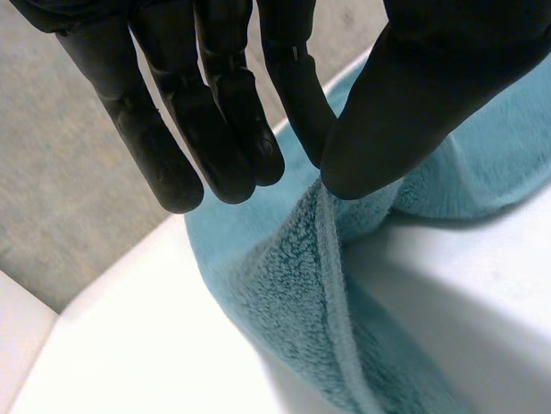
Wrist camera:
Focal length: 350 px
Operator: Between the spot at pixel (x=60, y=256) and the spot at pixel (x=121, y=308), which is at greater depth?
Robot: the spot at pixel (x=60, y=256)
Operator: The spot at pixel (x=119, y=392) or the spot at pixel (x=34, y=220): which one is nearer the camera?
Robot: the spot at pixel (x=119, y=392)
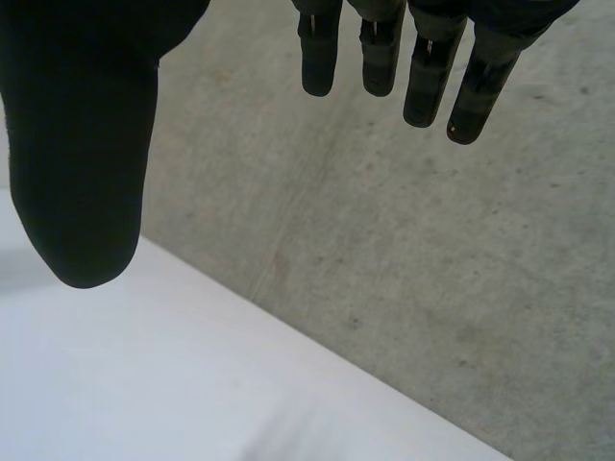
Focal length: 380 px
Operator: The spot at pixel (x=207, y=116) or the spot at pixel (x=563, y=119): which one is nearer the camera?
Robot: the spot at pixel (x=563, y=119)
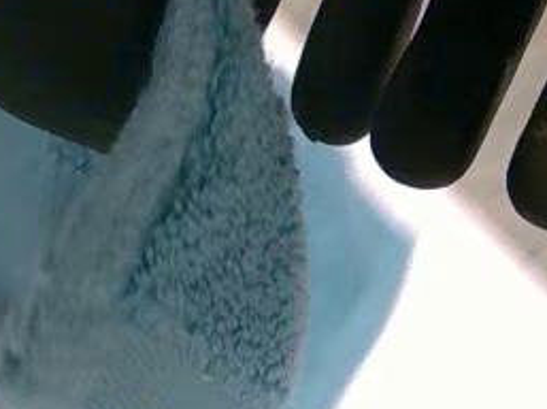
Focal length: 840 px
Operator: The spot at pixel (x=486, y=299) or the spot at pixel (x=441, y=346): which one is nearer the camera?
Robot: the spot at pixel (x=441, y=346)
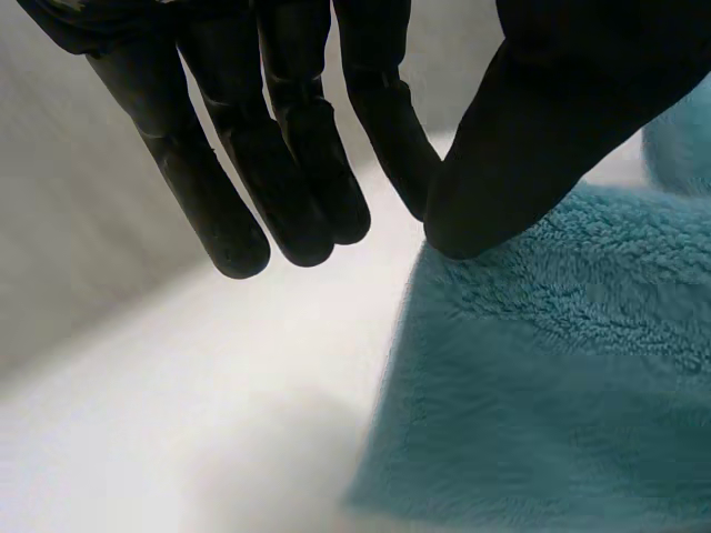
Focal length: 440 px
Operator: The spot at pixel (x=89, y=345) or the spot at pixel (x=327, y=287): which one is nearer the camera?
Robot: the spot at pixel (x=327, y=287)
